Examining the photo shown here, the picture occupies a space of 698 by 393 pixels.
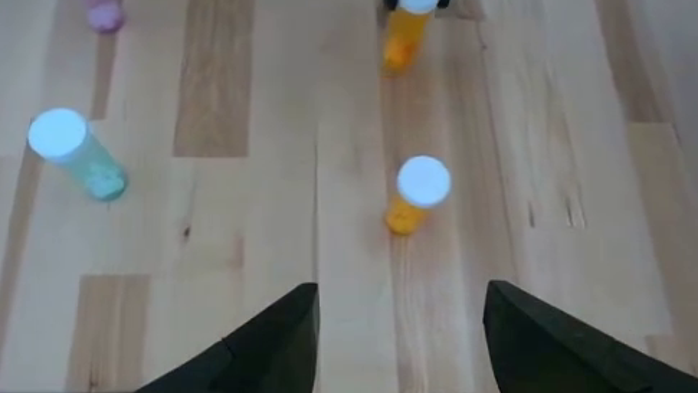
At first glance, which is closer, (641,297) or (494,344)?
(494,344)

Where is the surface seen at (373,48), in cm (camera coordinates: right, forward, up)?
(1.8, 33.7, 10.5)

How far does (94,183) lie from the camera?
0.265 m

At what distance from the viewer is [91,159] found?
0.806ft

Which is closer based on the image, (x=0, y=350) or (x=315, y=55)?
(x=0, y=350)

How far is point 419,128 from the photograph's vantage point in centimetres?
31.5

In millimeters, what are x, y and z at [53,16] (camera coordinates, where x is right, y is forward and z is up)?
(-200, 326, 121)

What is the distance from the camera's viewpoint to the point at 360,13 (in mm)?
347

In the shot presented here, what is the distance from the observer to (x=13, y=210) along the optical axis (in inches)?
10.83

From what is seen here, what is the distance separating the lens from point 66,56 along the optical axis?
316 mm

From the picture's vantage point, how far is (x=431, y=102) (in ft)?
1.062

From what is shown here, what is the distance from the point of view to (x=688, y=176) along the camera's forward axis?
31.8cm

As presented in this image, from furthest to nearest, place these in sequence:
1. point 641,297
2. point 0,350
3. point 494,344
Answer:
point 641,297, point 0,350, point 494,344

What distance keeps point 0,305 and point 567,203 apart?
1.125 ft

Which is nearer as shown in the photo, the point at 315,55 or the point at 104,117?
the point at 104,117

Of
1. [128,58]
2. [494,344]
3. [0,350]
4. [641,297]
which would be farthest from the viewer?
[128,58]

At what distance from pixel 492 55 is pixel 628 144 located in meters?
0.114

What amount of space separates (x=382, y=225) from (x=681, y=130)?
0.234 metres

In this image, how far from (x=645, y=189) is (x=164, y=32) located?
13.60 inches

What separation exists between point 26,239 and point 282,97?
17.4cm

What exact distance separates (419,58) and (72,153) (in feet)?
0.743

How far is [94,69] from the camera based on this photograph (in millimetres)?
314

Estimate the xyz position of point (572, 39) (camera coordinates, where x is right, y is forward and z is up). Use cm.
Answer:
(16.9, 35.4, 11.9)
